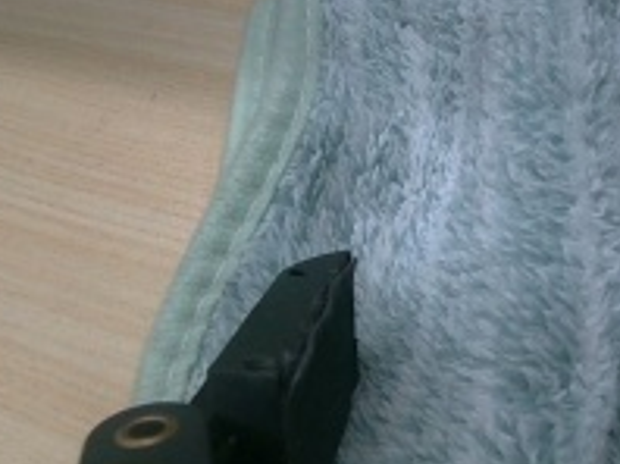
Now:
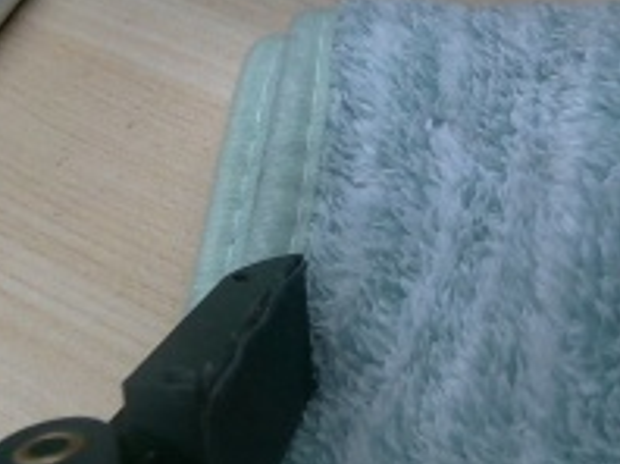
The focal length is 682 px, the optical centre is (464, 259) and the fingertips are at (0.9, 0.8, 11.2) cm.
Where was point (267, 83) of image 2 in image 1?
[267, 28]
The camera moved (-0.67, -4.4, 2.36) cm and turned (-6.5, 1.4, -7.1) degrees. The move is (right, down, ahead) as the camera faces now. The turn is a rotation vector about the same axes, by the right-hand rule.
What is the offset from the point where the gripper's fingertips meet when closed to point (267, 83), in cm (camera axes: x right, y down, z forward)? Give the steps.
Same point in image 1: (267, 28)
Lens distortion: small
With the camera's turn undone = (267, 28) rotated by (6.5, -1.4, 7.1) degrees = (275, -89)
Shift in y = -89 - 83 = -172 px
Pixels from centre = -89 - 259 = -348 px
Depth = (focal length × move down - pixels from centre × move ahead) / shift = (682 × (-4.4) - (-348) × 2.36) / (-172) = (-3000.8 - (-821.28)) / (-172) = -2179.52 / (-172) = 12.7 cm
Right of the camera = (x - centre x) × depth / focal length = (267 - 464) × 12.7 / 682 = -3.7 cm
Down from the camera = (y - centre y) × depth / focal length = (83 - 259) × 12.7 / 682 = -3.3 cm
From the fingertips = (right, down, depth) - fingertips = (-3.7, -3.3, 12.7) - (0.9, 0.8, 11.2) = (-4.6, -4.1, 1.5) cm
Would closing now pinch that exact spot? no
